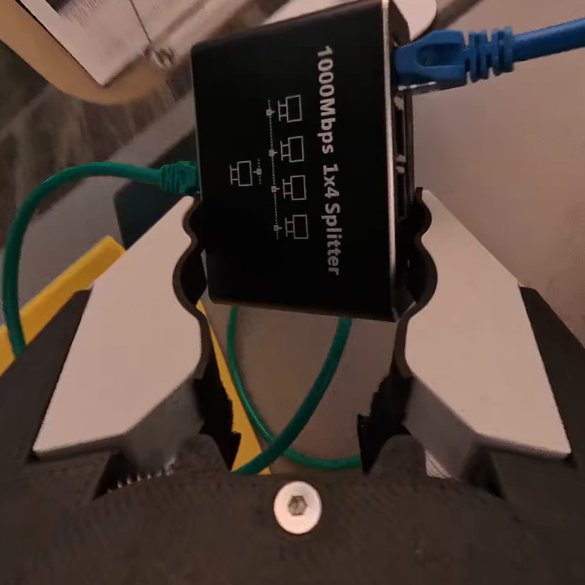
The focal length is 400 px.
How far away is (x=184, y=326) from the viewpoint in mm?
84

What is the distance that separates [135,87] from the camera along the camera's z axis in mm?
268

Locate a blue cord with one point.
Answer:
(443, 61)

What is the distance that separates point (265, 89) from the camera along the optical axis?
0.10m

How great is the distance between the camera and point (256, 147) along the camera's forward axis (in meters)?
0.11

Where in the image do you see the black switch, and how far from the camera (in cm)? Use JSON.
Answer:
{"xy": [298, 154], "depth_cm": 10.6}

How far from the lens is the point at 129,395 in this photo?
0.240 ft

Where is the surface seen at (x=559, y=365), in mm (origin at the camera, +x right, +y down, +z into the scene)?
(48, 12, 73)

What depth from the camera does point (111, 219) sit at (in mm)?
457

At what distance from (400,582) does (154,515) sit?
30 mm

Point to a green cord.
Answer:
[177,177]

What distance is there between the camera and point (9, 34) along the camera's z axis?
23.7 centimetres

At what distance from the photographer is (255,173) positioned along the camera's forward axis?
0.11 metres

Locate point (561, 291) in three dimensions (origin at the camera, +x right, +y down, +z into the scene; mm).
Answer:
(159, -5, 232)
